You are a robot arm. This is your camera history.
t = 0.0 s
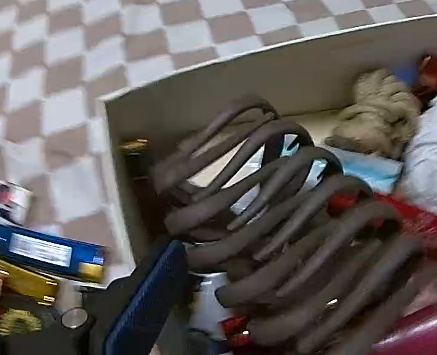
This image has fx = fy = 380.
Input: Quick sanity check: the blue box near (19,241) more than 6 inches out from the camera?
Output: yes
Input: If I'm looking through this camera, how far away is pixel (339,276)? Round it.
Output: ~4 inches
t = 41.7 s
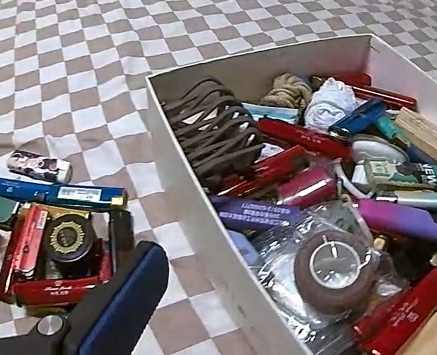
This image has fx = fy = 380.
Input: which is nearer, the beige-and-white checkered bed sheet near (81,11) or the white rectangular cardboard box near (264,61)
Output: the white rectangular cardboard box
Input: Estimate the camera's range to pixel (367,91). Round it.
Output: ~14 inches
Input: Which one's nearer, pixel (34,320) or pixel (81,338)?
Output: pixel (81,338)
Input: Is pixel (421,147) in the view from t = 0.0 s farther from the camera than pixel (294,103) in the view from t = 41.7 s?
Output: no
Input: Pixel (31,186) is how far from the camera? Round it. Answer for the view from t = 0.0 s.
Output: ~10 inches
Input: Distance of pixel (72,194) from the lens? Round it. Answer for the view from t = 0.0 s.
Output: ~10 inches
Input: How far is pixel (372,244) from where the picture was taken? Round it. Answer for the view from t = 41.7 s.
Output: ~8 inches
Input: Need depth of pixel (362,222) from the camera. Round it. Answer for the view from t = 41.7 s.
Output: ~9 inches
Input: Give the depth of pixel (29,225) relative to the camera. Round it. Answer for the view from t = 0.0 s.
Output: ~10 inches
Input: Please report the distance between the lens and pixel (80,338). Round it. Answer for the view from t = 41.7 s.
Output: ~3 inches
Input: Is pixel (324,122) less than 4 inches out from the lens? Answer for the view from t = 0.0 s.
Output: no
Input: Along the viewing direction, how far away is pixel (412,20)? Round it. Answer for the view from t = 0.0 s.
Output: ~7 inches
